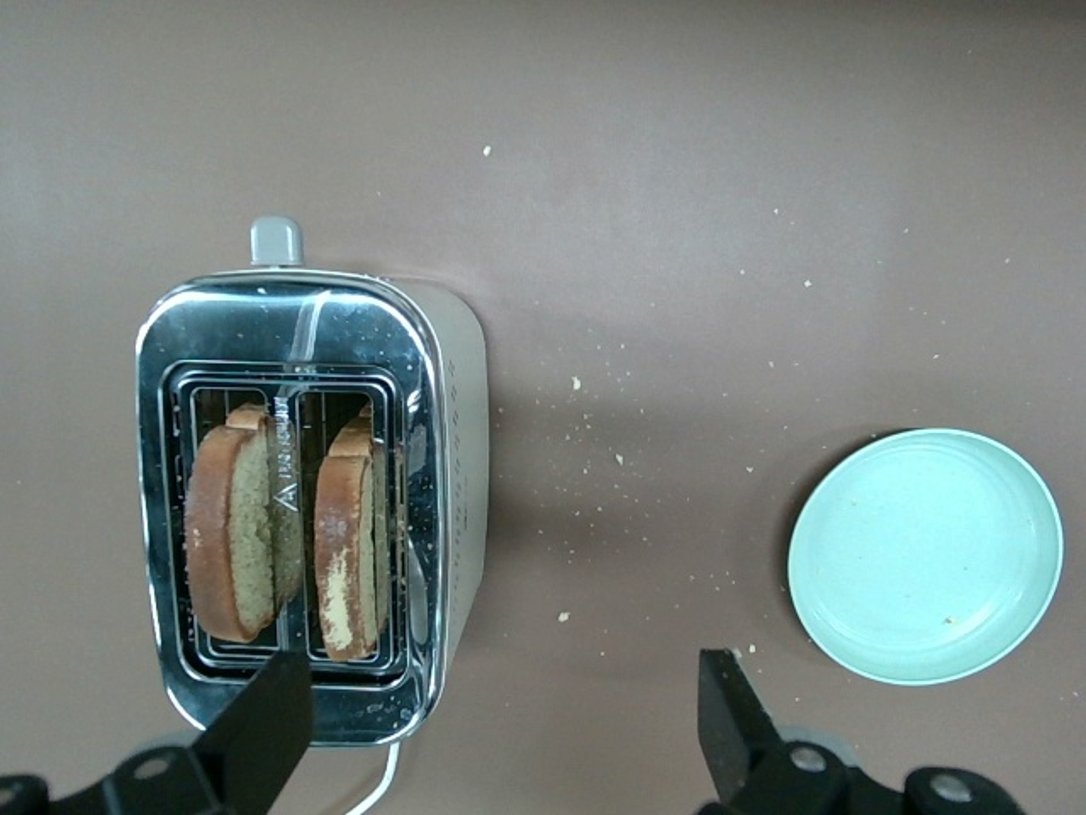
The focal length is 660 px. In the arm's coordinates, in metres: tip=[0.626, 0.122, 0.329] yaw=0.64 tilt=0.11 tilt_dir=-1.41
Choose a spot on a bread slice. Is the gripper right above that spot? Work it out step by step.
Bread slice: pixel (228, 527)
Spot straight below the gripper: (557, 415)
Gap right in the image ≈ -0.132 m
Gap up in the image ≈ -0.003 m
Image right, in the arm's axes = (cos(yaw), sin(yaw)) = (cos(0.64), sin(0.64)) = (0.802, 0.597)
Image up, in the arm's axes = (-sin(yaw), cos(yaw)) = (-0.597, 0.802)
Move = gap right * image right + gap up * image up = -0.132 * (0.802, 0.597) + (-0.003) * (-0.597, 0.802) = (-0.104, -0.081) m
Target = tip + move = (0.626, 0.122) + (-0.104, -0.081) = (0.522, 0.041) m
Length of the move = sqrt((-0.104)^2 + (-0.081)^2) = 0.132 m
Lined up (within 0.02 m)? 0.132 >= 0.02, so no
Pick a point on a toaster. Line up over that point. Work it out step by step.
Toaster: pixel (280, 335)
Spot straight below the gripper: (557, 415)
Gap right in the image ≈ -0.120 m
Gap up in the image ≈ 0.075 m
Image right, in the arm's axes = (cos(yaw), sin(yaw)) = (cos(0.64), sin(0.64)) = (0.802, 0.597)
Image up, in the arm's axes = (-sin(yaw), cos(yaw)) = (-0.597, 0.802)
Move = gap right * image right + gap up * image up = -0.120 * (0.802, 0.597) + 0.075 * (-0.597, 0.802) = (-0.141, -0.011) m
Target = tip + move = (0.626, 0.122) + (-0.141, -0.011) = (0.485, 0.111) m
Length of the move = sqrt((-0.141)^2 + (-0.011)^2) = 0.141 m
Lined up before moving (within 0.02 m)? 0.141 >= 0.02, so no
